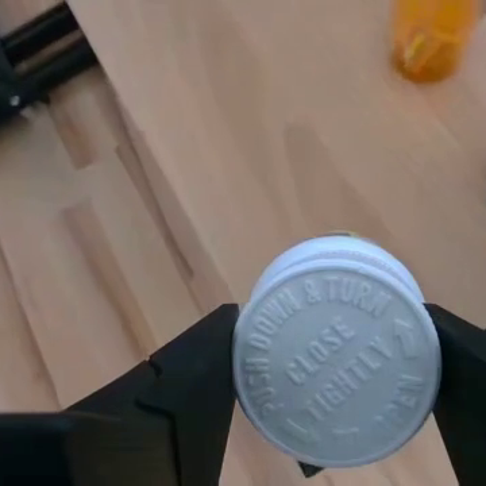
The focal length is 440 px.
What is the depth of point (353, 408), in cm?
8.9
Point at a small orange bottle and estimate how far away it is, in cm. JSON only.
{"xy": [434, 22], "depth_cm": 19.3}
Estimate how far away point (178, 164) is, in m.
0.238
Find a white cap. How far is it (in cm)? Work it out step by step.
Pixel: (338, 357)
Edges: (234, 351), (439, 351)
Span in pixels = 439 − 234 = 205 px
True span ≈ 4.1 cm
Depth = focal length × true span / span in pixels = 440 × 4.1 / 205 = 8.8 cm
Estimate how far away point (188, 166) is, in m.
0.236
